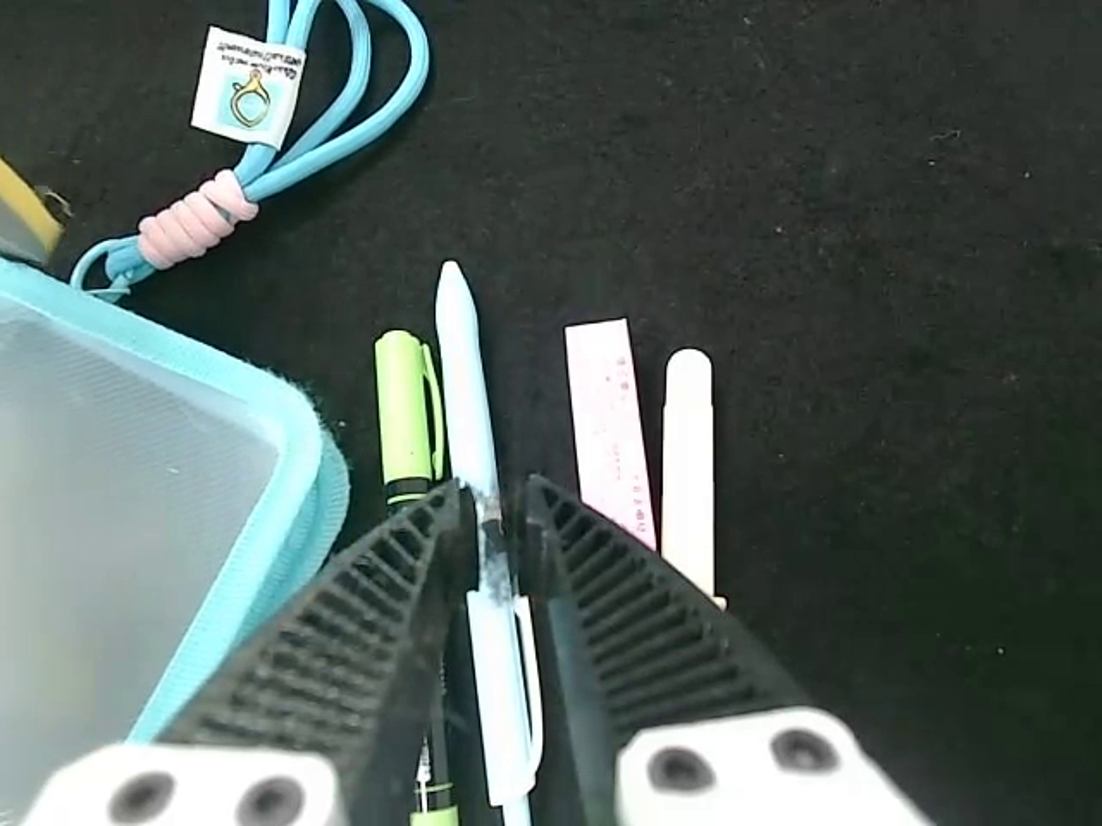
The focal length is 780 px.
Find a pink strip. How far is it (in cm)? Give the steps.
Position in the image: (613, 482)
Opposite edges: (575, 441), (640, 433)
Span in pixels = sqrt((640 - 575)^2 + (441 - 433)^2) = 65 px
True span: about 1.6 cm
Depth = focal length * true span / span in pixels = 780 * 1.6 / 65 = 19.2 cm
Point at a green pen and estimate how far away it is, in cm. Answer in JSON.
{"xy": [403, 370], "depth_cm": 20.5}
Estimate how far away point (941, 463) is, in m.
0.19
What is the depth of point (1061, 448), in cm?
18.9
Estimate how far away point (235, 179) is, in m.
0.23
